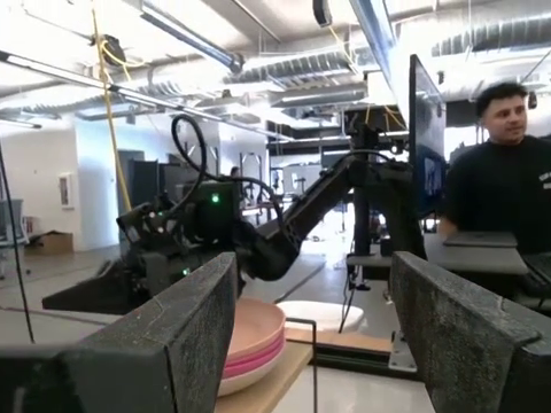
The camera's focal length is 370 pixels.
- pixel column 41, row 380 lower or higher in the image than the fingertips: lower
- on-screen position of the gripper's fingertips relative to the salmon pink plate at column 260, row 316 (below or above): above
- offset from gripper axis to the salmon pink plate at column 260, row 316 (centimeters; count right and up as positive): -4, -22
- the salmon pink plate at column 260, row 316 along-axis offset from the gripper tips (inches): 11
